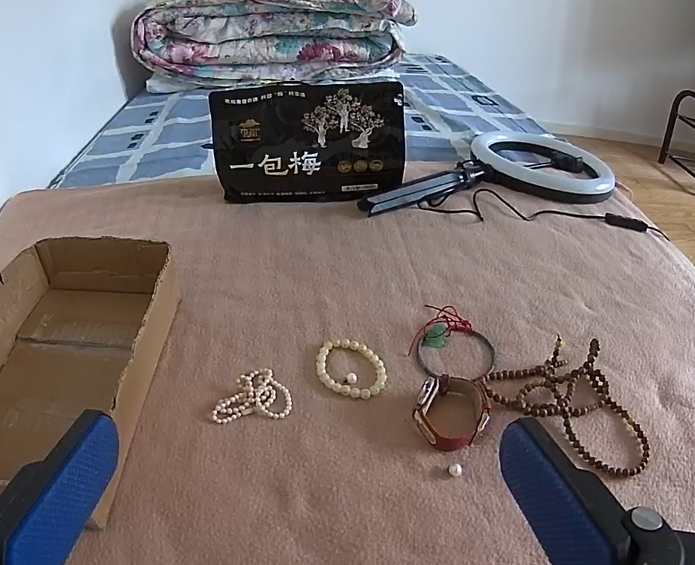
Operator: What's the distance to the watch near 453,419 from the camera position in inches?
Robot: about 13.2 in
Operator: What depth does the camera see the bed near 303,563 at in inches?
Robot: about 9.7 in
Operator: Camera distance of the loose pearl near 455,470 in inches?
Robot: about 11.7 in
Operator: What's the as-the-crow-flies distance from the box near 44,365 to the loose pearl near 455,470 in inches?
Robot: about 13.8 in
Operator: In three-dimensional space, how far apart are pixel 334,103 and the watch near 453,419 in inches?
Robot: about 15.0 in
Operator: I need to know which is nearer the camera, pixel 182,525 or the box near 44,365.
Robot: pixel 182,525
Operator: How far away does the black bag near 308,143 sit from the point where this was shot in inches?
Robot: about 21.6 in
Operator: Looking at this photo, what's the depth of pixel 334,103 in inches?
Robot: about 20.7 in
